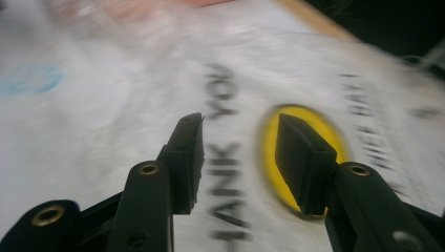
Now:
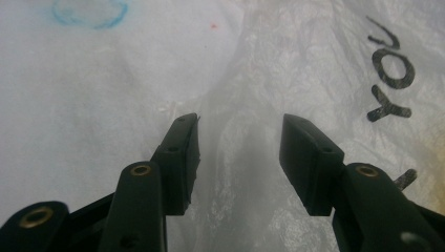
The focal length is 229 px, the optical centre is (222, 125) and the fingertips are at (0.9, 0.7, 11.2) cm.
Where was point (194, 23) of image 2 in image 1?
[105, 81]
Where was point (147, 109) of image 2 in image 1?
[75, 138]
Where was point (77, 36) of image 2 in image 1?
[25, 98]
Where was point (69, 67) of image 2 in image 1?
[20, 117]
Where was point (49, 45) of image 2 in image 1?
[5, 105]
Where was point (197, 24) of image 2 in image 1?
[107, 81]
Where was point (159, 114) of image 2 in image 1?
[83, 140]
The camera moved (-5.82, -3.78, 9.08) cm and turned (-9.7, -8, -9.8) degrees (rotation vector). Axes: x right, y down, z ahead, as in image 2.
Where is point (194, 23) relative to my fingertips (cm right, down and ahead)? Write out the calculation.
Match in image 1: (105, 81)
Lens distortion: small
Without the rotation = (105, 81) rotated by (9.7, 8, 9.8) degrees = (150, 26)
Parallax in x = 150 - 194 = -44 px
Pixels from centre = 150 - 222 = -72 px
Depth = (focal length * move right - pixels from centre * move ahead) / parallax = (229 * (-5.82) - (-72) * 9.08) / (-44) = (-1332.78 - (-653.76)) / (-44) = -679.02 / (-44) = 15.4 cm
Right of the camera = (x - centre x) * depth / focal length = (194 - 222) * 15.4 / 229 = -1.9 cm
Down from the camera = (y - centre y) * depth / focal length = (23 - 125) * 15.4 / 229 = -6.9 cm
From the fingertips = (right, down, depth) - fingertips = (-1.9, -6.9, 15.4) - (0.9, 0.7, 11.2) = (-2.8, -7.6, 4.2) cm
Would the fingertips close on that exact spot? no
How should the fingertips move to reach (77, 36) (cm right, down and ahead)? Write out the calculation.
Match in image 1: (25, 98)
Lens distortion: small
Without the rotation = (25, 98) rotated by (9.7, 8, 9.8) degrees = (78, 33)
Parallax in y = 33 - 36 = -3 px, too small to triangulate
Depth ≈ 14.5 cm
Right of the camera = (x - centre x) * depth / focal length = (77 - 222) * 14.5 / 229 = -9.2 cm
Down from the camera = (y - centre y) * depth / focal length = (36 - 125) * 14.5 / 229 = -5.6 cm
From the fingertips = (right, down, depth) - fingertips = (-9.2, -5.6, 14.5) - (0.9, 0.7, 11.2) = (-10.1, -6.3, 3.3) cm
Would the fingertips close on that exact spot? no
